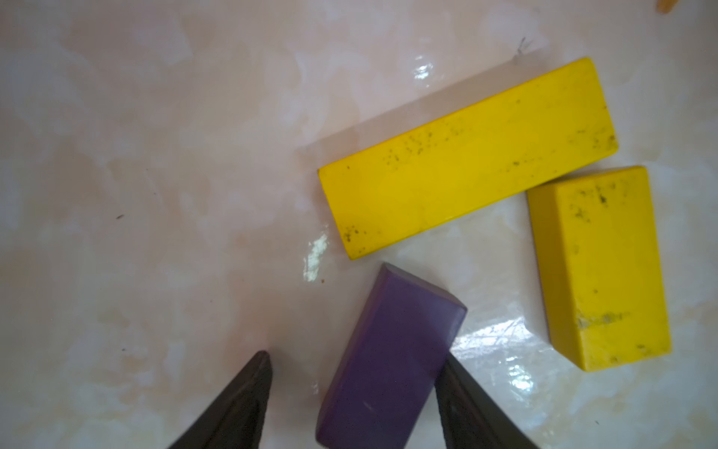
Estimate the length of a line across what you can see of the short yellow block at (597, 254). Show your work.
Real span ≈ 5.9 cm
Edges: (585, 175), (616, 366)
Span in pixels = √((616 − 585)² + (366 − 175)²) = 193 px
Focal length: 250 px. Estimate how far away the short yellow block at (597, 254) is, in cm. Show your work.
Depth = focal length × real span ÷ span in pixels = 250 × 5.9 ÷ 193 = 7.6 cm
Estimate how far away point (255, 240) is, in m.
0.094
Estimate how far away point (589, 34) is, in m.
0.089
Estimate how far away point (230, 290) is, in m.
0.095
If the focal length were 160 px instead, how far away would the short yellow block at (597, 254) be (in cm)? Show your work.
Depth = focal length × real span ÷ span in pixels = 160 × 5.9 ÷ 193 = 4.9 cm
